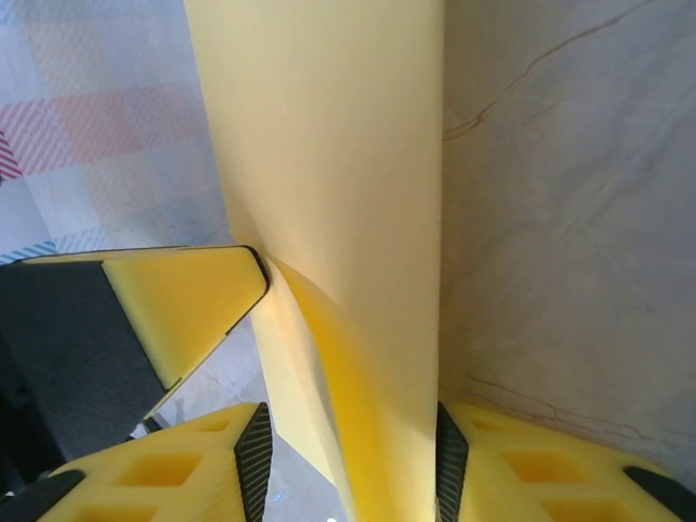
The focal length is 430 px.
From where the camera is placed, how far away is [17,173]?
50.9cm

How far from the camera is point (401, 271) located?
0.084 metres

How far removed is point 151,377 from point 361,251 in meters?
0.061

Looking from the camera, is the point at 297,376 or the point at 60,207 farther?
the point at 60,207

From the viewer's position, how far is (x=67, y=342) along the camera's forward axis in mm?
103

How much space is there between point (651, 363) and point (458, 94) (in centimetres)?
4.9

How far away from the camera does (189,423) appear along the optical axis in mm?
78

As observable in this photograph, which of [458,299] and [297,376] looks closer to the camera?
[458,299]

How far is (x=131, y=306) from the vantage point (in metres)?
0.103

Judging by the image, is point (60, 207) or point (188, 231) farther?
point (60, 207)

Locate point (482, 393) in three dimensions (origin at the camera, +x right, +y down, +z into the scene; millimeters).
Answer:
(29, 27, 88)

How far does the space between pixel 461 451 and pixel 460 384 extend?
0.022m

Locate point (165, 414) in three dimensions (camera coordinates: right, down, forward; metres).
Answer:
(-0.166, 0.142, 0.397)

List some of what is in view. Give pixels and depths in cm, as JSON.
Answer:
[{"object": "bent sheet", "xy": [326, 163], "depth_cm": 9.1}]

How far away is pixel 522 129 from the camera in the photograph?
62mm

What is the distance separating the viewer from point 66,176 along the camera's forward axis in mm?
316

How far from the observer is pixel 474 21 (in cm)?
6.1

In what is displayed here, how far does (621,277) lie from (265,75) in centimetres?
8.1
